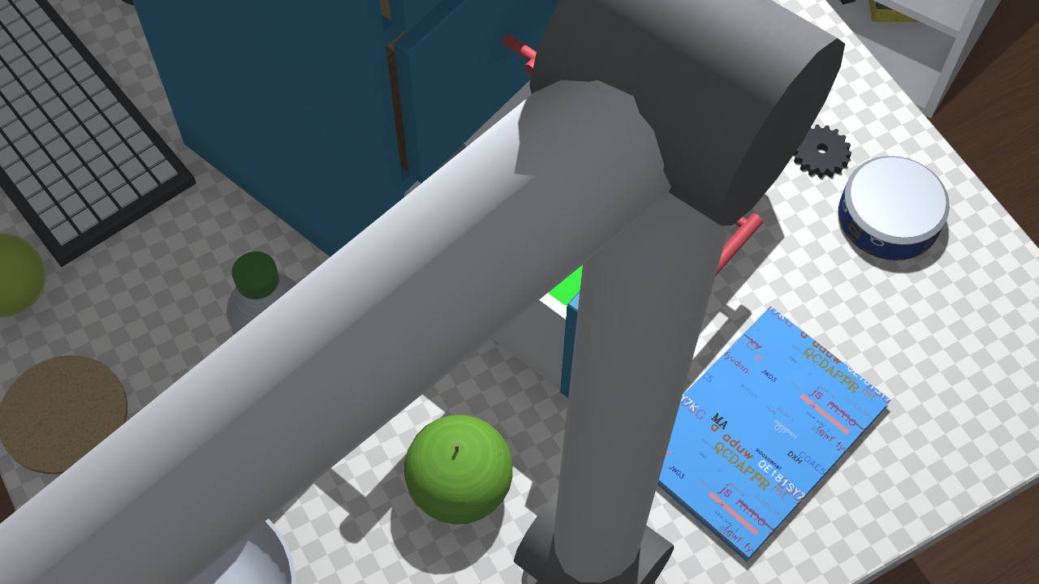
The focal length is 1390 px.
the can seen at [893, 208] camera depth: 112.9 cm.
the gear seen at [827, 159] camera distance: 118.2 cm.
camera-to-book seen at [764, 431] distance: 106.1 cm.
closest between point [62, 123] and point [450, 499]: Point [450, 499].
